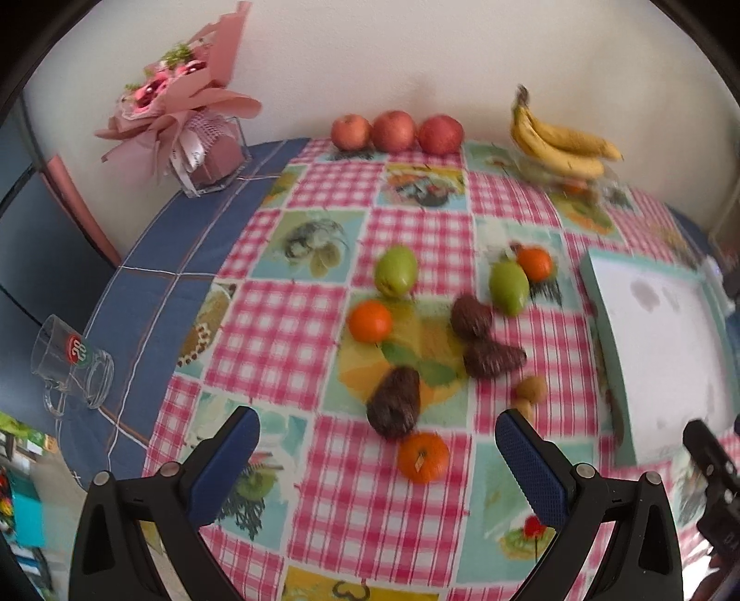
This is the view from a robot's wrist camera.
The photo places the dark brown fruit located at x=393, y=407 at a depth of 18.5 centimeters.
A straight line from the spot at pixel x=455, y=266 to the checked tablecloth located at x=323, y=351 would be 15.6 centimeters long.
The real-world distance between the orange located at x=423, y=457 and the spot at pixel x=156, y=256 is approximately 47.0 centimeters.
